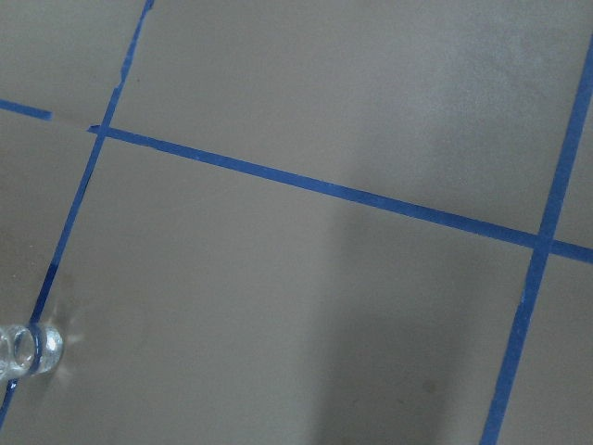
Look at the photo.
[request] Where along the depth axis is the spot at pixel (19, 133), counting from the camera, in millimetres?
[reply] I'd say 454 mm.
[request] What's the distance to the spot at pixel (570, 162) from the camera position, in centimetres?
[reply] It's about 30.6 cm away.
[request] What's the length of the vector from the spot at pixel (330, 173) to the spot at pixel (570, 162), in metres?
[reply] 0.175 m
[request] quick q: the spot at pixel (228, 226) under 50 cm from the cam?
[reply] Yes
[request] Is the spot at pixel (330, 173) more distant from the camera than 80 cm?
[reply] No
